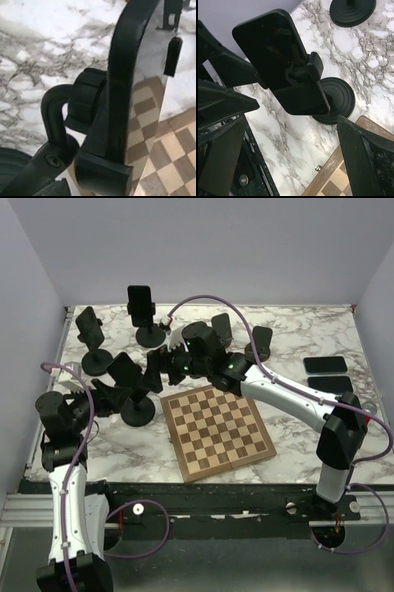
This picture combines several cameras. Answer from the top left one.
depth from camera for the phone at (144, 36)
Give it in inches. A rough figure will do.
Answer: 4 in
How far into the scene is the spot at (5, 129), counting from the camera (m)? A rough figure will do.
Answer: 0.36 m
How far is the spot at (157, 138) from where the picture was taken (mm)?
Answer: 414 mm
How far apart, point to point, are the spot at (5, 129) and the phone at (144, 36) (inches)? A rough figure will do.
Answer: 11 in
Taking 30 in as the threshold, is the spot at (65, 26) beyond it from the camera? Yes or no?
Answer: no
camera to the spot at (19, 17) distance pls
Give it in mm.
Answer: 438 mm
